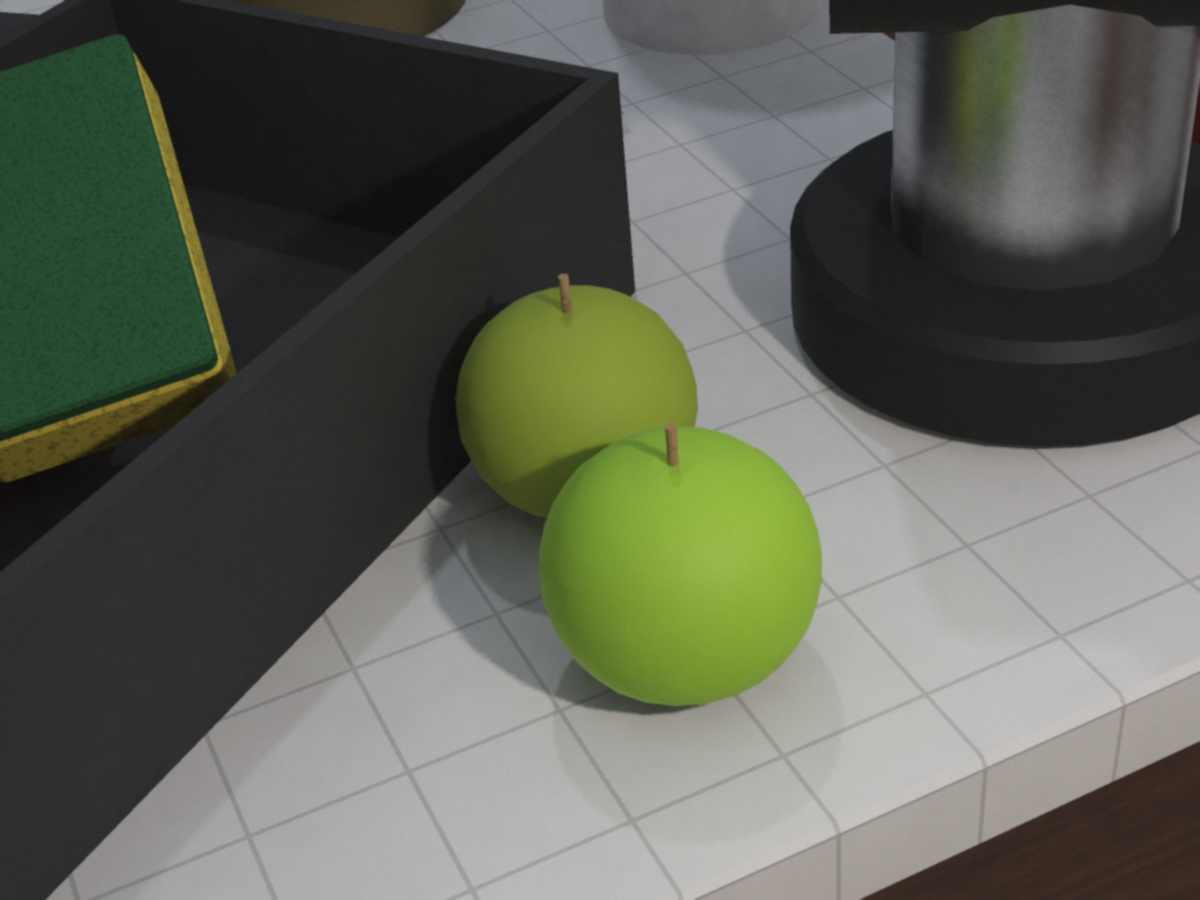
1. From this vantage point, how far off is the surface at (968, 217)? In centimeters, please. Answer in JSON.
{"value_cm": 47.4}
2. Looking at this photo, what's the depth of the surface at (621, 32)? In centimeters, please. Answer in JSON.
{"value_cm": 70.3}
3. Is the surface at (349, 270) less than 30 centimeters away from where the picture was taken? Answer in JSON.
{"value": false}
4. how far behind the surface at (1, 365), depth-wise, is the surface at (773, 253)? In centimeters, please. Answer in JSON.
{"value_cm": 14.7}
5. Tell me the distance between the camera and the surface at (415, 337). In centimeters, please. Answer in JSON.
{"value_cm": 45.5}
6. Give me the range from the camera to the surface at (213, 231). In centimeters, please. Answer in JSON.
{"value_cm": 60.3}
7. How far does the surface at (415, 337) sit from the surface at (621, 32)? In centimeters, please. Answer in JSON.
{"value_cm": 28.8}
